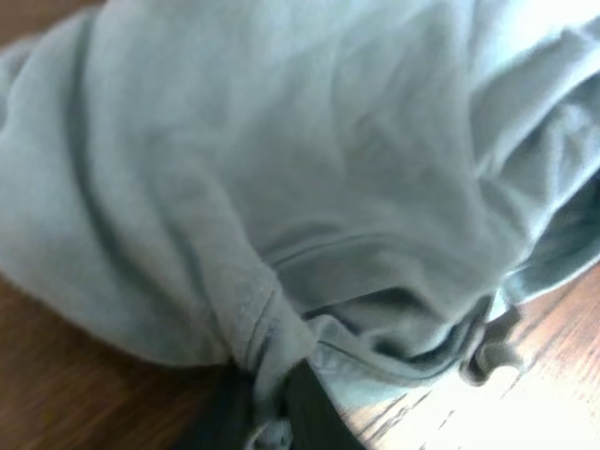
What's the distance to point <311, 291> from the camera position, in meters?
0.114 m.
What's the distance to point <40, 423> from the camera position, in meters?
0.086 m.
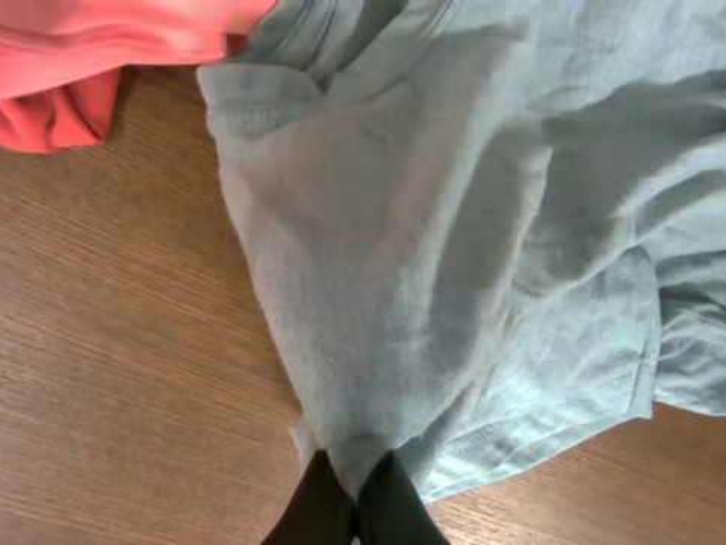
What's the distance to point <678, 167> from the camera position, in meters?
0.207 m.
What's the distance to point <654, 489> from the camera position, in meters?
0.248 m.
